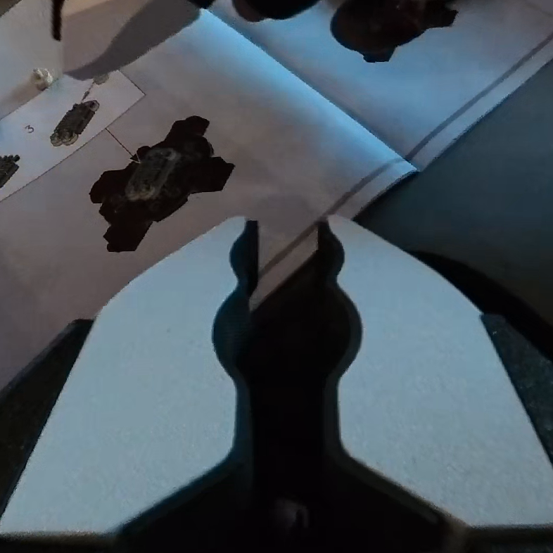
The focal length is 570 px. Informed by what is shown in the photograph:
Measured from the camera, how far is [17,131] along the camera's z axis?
0.217 metres

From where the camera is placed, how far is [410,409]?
0.078 meters

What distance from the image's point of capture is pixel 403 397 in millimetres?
80

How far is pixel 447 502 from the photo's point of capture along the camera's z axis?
0.218ft

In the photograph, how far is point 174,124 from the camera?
0.694 ft

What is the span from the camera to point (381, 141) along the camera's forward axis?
0.206 metres

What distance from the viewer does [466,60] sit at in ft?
0.737

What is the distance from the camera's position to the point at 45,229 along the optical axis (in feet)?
0.646
